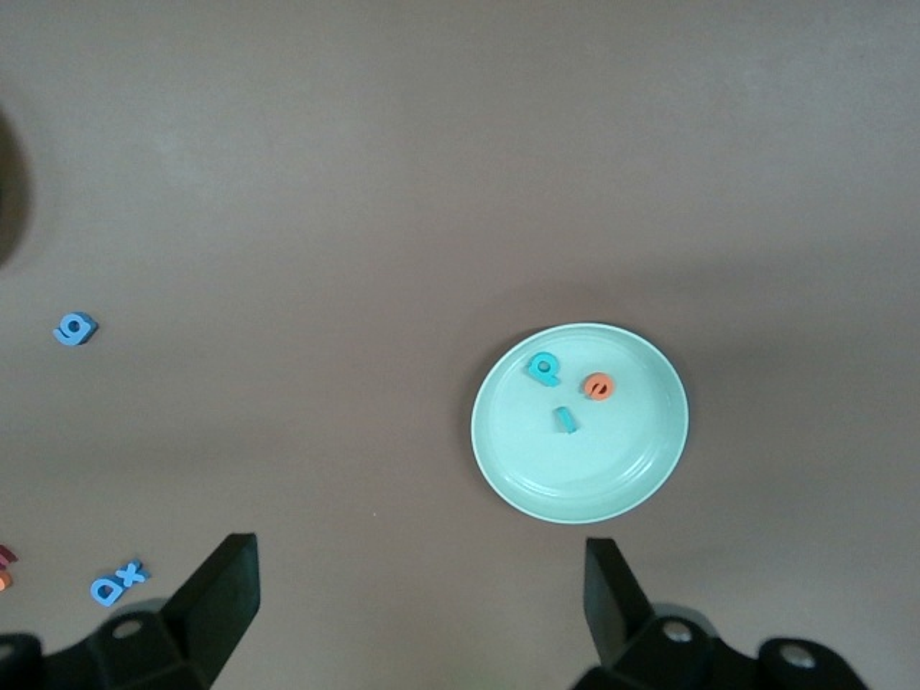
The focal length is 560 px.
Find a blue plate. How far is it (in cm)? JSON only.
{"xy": [582, 475], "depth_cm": 54.3}
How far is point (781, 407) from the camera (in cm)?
52.8
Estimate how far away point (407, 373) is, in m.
0.52
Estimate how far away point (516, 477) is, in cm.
53.6
